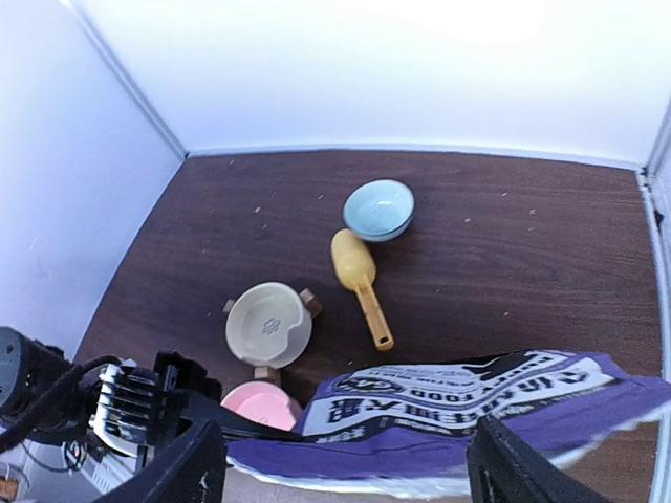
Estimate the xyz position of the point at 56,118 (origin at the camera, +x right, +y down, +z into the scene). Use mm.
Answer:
(-666, -304, 609)

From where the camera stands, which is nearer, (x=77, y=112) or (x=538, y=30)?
(x=538, y=30)

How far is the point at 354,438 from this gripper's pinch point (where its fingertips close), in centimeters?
11.3

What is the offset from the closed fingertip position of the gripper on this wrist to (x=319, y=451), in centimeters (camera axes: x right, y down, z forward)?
(-1.4, 5.9, 8.6)

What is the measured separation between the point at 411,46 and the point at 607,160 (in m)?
0.426

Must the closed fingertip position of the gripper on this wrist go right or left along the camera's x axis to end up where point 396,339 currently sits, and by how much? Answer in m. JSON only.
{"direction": "right", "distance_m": 0.077}

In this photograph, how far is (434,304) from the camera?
497 mm

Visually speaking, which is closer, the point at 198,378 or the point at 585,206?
the point at 198,378

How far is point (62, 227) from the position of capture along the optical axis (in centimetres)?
67.2

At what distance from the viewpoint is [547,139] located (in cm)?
57.1

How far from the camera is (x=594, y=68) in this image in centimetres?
41.8

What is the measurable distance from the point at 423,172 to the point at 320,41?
0.309 m

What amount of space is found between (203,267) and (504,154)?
24.58 inches

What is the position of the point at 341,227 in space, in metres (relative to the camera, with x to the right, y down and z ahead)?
(0.001, -0.037, 0.625)

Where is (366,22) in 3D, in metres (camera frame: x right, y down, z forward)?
(0.043, -0.378, 0.511)

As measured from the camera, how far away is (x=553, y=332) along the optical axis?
417 mm

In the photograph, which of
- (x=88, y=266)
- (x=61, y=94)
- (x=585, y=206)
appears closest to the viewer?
(x=585, y=206)

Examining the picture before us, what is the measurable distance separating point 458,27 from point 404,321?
0.463 m

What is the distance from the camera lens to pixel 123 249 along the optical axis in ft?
2.774

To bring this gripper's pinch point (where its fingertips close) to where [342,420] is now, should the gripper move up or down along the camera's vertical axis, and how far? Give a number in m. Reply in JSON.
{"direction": "down", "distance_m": 0.059}

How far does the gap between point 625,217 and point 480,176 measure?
0.899 feet

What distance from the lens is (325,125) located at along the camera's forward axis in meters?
0.745

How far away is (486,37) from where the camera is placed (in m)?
0.460

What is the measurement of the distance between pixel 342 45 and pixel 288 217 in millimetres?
338

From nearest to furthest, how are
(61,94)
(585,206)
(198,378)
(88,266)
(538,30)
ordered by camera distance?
(198,378) < (538,30) < (585,206) < (61,94) < (88,266)

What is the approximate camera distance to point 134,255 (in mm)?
777

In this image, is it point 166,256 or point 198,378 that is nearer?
point 198,378
